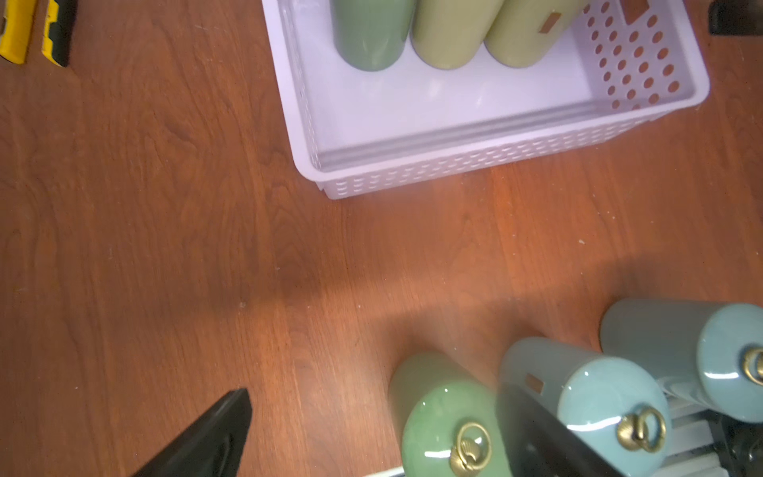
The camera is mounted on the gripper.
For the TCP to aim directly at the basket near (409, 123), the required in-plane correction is 3.6 cm right and 6.8 cm up.
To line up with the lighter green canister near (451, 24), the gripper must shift right.
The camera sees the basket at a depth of 28.3 cm.
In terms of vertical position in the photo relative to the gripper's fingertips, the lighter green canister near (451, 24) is further up.
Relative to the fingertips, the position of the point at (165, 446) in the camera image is lower.
